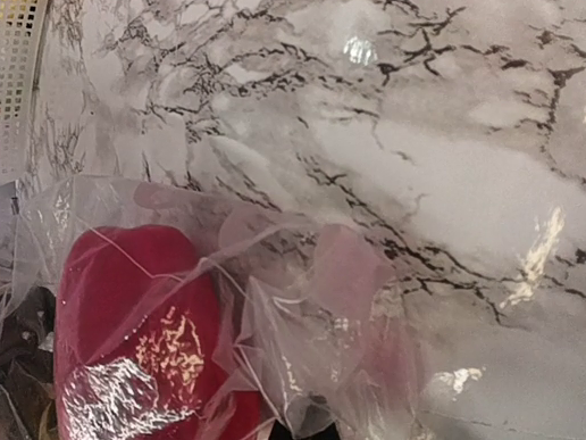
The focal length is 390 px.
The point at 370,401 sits 0.10 m from the camera.
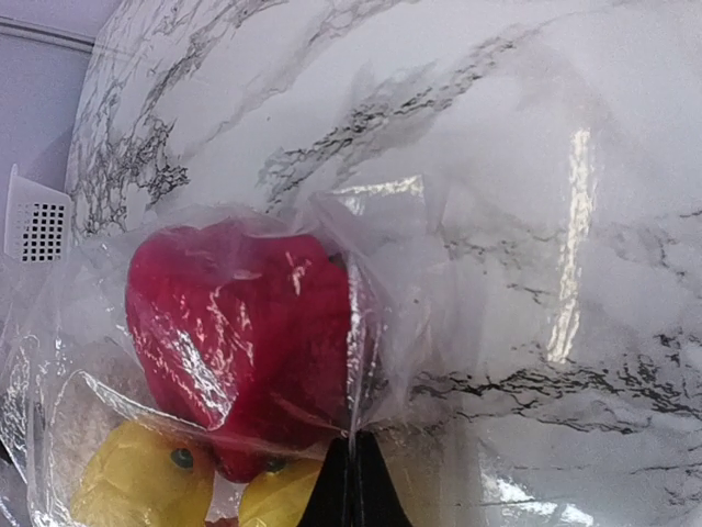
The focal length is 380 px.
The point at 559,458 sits 0.09 m from the camera.
